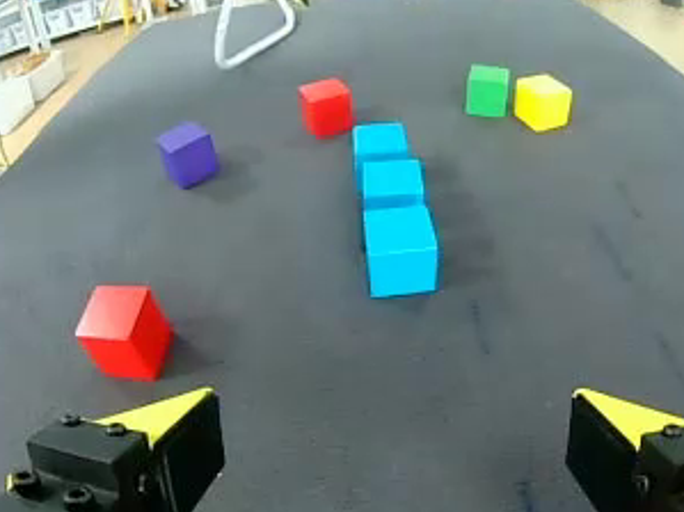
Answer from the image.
The span of the light-blue cube located at <401, 238> from edge to edge is 3.1 cm.
The distance of the green cube located at <486, 97> from the red cube located at <126, 334> is about 28.7 cm.
